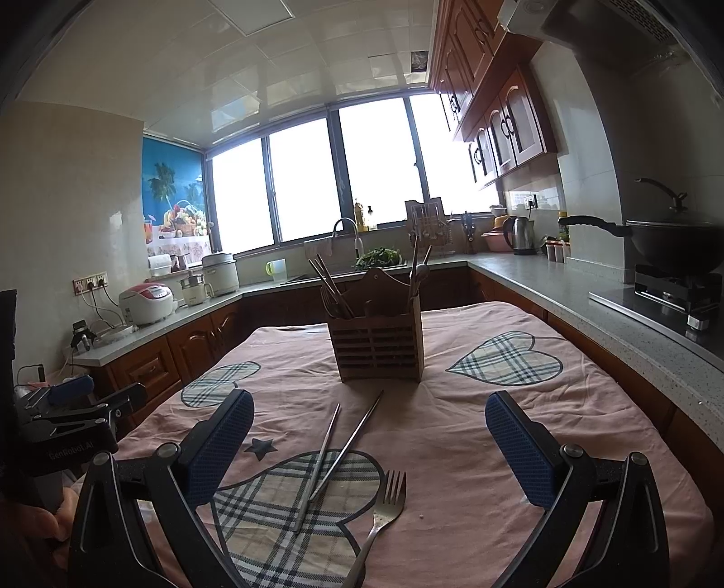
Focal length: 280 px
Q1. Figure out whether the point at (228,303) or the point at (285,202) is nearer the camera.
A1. Between the point at (285,202) and the point at (228,303), the one more in the foreground is the point at (228,303).

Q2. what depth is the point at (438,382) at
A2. From the lens, the point at (438,382) is about 0.43 meters away.

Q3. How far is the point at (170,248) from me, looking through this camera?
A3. Along the camera's viewing axis, the point at (170,248) is 1.81 meters out.

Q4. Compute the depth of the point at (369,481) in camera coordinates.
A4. The distance from the camera to the point at (369,481) comes out to 0.25 meters.

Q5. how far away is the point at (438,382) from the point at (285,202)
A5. The distance of the point at (285,202) from the point at (438,382) is about 2.33 meters.

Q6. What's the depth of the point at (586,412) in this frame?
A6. The camera sees the point at (586,412) at a depth of 0.25 meters.

